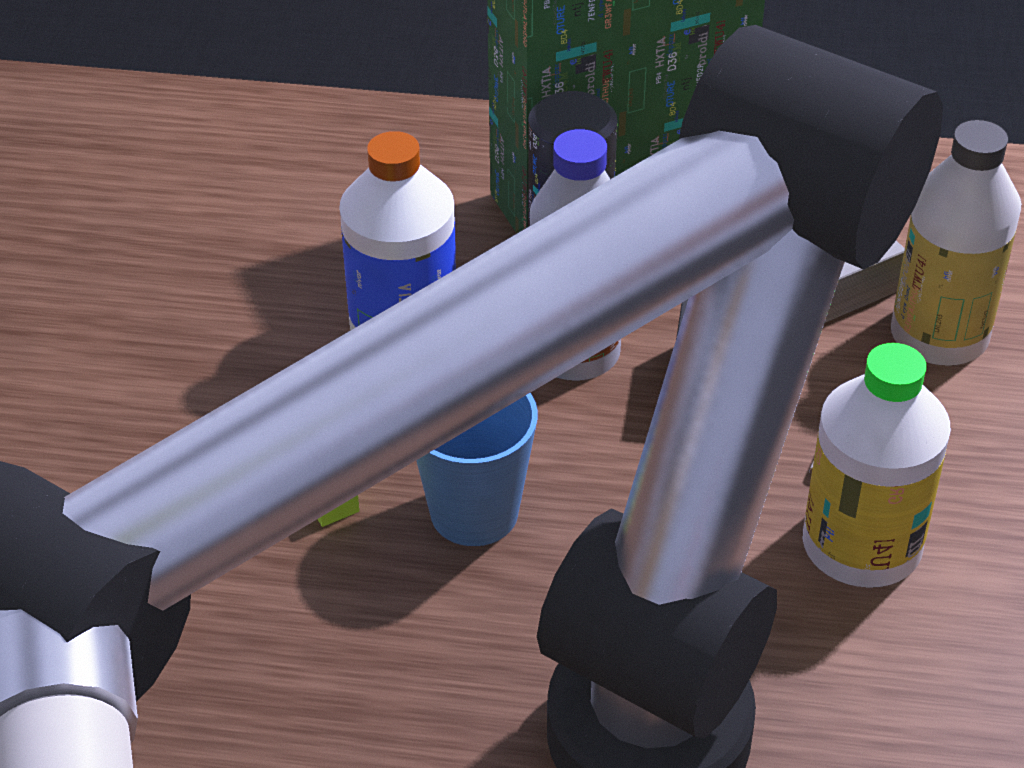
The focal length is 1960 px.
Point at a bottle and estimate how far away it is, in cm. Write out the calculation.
Pixel: (876, 471)
Edge pixels: (815, 452), (939, 477)
Apparent size = sqrt((939 - 815)^2 + (477 - 452)^2) = 126 px
True size: about 6.6 cm
Depth = focal length * true size / apparent size = 1960 * 6.6 / 126 = 102.7 cm
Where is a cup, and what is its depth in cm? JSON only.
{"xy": [481, 484], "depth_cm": 105.5}
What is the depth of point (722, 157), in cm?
81.5
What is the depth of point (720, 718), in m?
0.944
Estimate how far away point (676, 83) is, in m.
1.234
